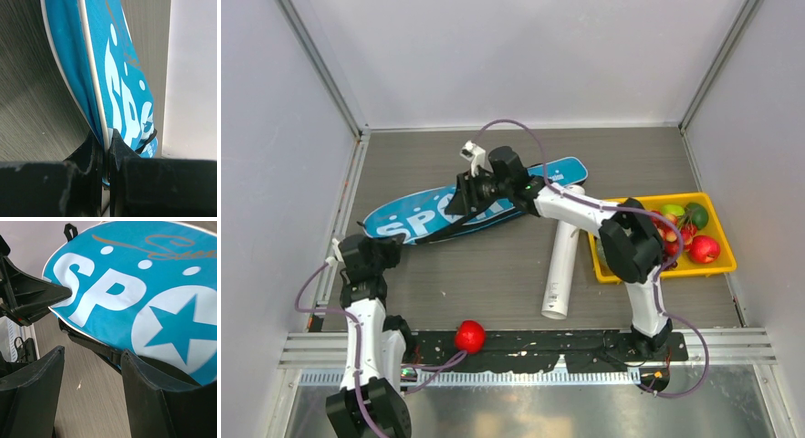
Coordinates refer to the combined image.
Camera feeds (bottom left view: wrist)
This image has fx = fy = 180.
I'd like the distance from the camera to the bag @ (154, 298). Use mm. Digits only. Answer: 219
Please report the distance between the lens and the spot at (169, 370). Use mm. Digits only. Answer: 191
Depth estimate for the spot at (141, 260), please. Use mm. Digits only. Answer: 259
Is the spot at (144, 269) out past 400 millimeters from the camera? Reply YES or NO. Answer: NO
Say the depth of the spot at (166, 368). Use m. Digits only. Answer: 0.193
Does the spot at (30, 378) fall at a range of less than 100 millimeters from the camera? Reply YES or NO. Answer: YES
